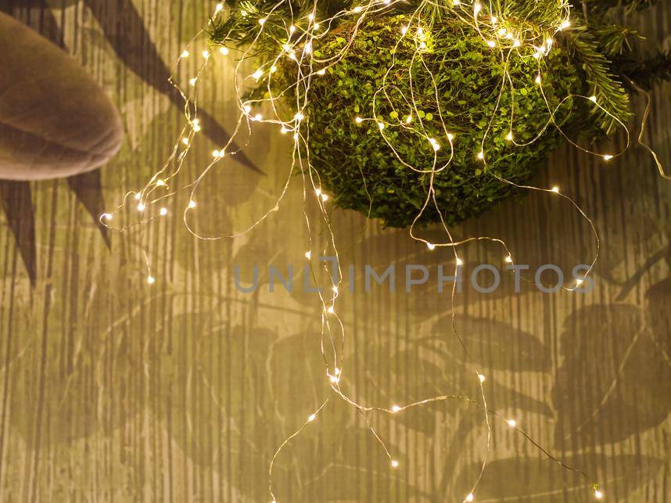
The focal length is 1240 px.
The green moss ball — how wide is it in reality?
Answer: The green moss ball: about 24.2 cm.
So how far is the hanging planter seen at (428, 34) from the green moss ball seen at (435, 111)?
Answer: Approximately 6.9 cm.
